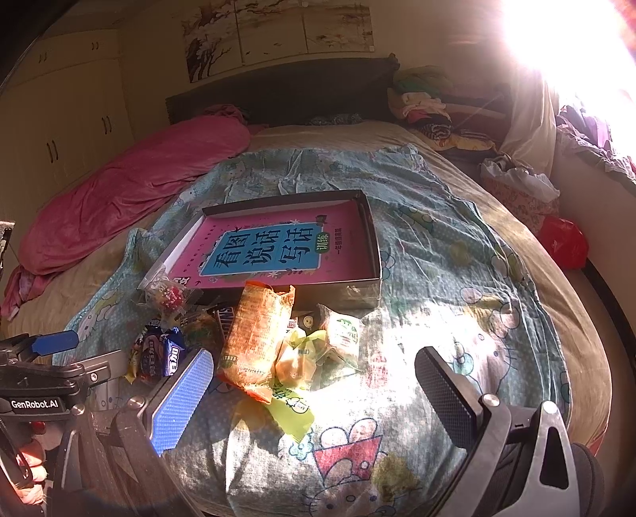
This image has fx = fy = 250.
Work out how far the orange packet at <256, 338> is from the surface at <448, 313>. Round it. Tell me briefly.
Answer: ~7 inches
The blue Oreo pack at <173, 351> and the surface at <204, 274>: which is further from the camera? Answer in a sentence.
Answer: It's the surface at <204, 274>.
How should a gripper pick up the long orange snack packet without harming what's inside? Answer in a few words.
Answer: Grip it gently, without crushing
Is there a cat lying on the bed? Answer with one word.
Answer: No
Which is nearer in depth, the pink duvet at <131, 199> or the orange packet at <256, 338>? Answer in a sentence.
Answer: The nearer one is the orange packet.
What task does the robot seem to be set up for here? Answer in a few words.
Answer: Sorting or packing snacks
